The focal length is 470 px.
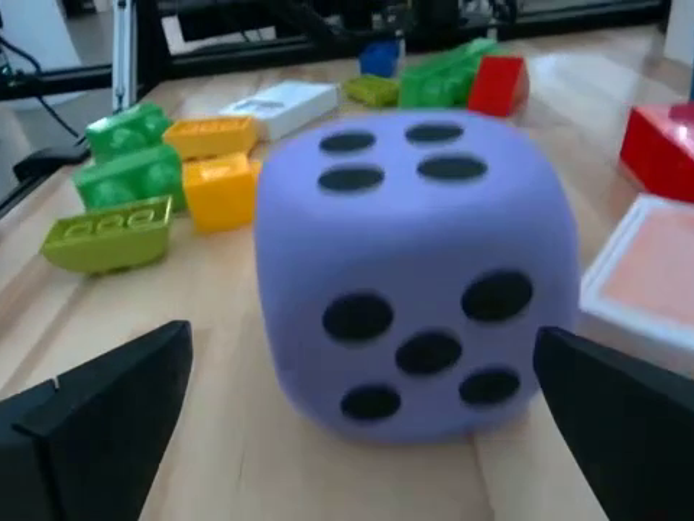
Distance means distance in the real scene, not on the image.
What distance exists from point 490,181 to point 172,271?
17.5 centimetres

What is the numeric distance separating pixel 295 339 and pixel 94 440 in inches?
2.22

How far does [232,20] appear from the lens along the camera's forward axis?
2.615 ft

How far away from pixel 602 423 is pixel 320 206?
72 millimetres

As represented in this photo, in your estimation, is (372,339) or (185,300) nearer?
(372,339)

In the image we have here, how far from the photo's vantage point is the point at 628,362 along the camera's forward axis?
3.44 inches

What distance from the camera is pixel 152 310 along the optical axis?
0.212m

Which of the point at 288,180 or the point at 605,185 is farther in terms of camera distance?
the point at 605,185

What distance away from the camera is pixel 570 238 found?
0.386ft

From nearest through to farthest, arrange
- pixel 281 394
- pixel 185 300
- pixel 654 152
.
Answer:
pixel 281 394 → pixel 185 300 → pixel 654 152

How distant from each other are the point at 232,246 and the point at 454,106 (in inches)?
9.55

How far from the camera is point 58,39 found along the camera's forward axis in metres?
3.563

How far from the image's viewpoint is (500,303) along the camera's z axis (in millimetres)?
115

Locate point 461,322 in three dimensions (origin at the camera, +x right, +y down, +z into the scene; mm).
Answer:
(28, 15, 117)

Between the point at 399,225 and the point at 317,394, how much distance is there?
0.178ft

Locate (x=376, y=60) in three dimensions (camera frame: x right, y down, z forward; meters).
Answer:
(0.030, -0.206, 0.487)

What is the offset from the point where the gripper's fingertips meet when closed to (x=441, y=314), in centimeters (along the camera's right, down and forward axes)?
(1.8, -0.6, 0.5)

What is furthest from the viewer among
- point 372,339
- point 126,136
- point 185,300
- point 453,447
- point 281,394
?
point 126,136

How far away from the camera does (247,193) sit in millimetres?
258

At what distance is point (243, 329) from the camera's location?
7.73 inches

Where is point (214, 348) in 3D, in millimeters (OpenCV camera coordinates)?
(-54, 35, 189)

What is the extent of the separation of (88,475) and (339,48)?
597 millimetres

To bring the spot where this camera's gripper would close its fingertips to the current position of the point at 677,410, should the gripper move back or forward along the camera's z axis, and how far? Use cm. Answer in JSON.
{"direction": "back", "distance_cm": 3.8}

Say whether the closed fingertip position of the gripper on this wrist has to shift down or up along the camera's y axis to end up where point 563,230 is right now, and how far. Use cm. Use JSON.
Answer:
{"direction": "up", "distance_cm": 2.6}

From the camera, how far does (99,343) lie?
19.6cm

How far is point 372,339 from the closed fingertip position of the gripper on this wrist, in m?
0.008

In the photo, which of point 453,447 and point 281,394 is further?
point 281,394
